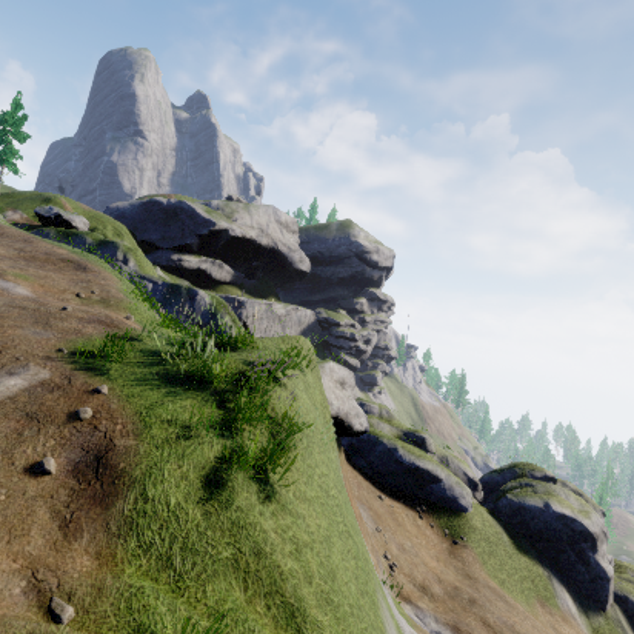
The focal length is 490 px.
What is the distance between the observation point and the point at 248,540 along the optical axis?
6962mm

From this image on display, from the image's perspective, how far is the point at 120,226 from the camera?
49337 mm

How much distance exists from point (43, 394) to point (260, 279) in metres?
60.6

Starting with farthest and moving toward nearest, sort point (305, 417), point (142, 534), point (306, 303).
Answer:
point (306, 303) > point (305, 417) > point (142, 534)

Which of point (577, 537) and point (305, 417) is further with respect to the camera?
point (577, 537)

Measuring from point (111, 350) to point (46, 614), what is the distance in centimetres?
552

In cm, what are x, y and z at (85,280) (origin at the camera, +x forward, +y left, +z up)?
(1755, 879, 136)

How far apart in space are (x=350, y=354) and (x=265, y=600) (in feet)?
221

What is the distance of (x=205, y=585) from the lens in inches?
243

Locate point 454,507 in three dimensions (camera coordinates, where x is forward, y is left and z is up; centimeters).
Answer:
(2538, -632, -895)

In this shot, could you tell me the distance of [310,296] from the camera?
75.9 m

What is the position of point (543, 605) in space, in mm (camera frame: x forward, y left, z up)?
(24124, -9634, -12474)

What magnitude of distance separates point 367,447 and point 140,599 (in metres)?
21.3

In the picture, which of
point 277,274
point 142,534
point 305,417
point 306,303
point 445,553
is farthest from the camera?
point 306,303

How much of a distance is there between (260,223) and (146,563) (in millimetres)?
57934

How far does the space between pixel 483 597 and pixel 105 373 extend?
18.2 meters

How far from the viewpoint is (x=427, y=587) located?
19.7 metres

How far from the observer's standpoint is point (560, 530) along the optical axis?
2702 cm

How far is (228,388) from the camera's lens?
950cm

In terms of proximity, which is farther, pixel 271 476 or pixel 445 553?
pixel 445 553

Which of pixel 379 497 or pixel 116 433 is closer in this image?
pixel 116 433

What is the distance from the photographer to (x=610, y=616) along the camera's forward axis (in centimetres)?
2706

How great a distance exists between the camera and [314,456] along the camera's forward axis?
34.8 ft
